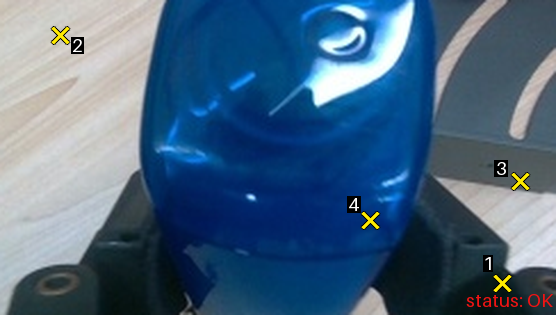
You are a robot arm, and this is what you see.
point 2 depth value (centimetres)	25.2
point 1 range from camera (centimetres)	7.8
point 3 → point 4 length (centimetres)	16.4
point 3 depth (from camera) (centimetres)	21.7
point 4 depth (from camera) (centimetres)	7.8
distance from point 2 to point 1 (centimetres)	24.4
